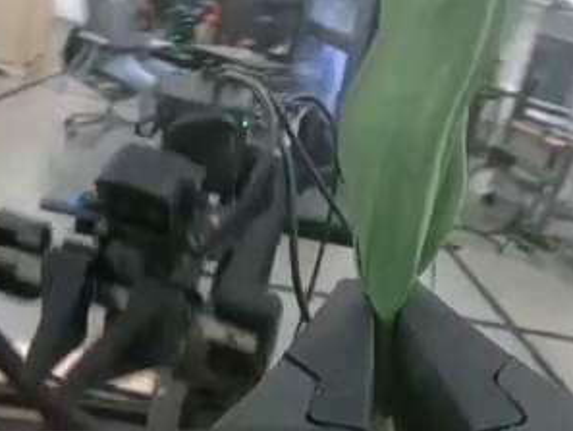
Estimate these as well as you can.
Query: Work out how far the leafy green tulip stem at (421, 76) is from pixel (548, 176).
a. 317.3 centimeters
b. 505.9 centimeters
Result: b
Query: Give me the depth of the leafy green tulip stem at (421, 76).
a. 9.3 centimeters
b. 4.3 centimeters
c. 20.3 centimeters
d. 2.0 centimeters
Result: a
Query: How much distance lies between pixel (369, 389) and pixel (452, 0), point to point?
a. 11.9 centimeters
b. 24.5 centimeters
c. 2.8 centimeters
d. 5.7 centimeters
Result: d
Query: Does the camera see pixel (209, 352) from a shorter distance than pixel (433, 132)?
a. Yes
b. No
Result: b
